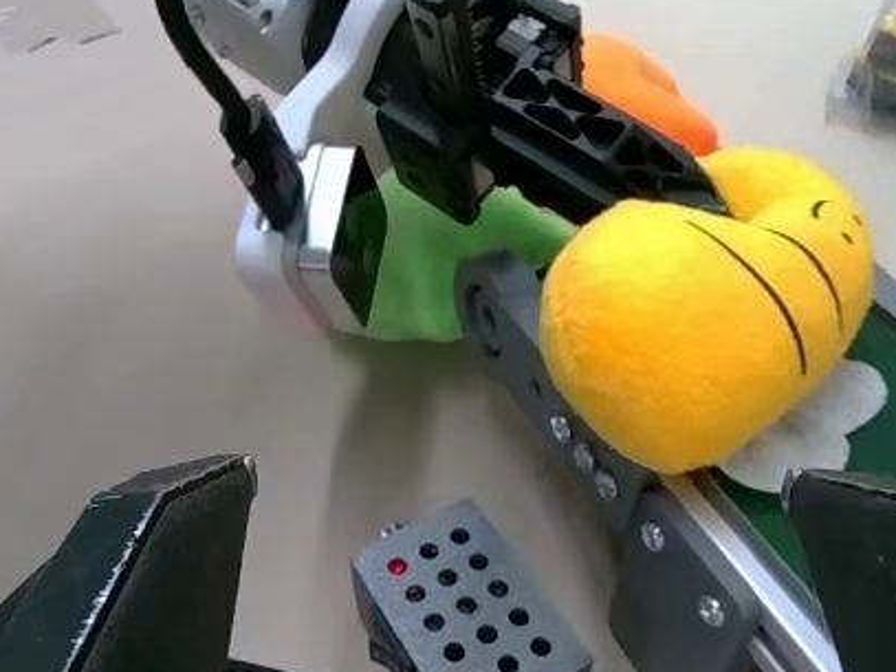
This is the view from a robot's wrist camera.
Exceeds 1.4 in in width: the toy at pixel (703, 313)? yes
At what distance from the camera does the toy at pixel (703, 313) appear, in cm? 18 cm
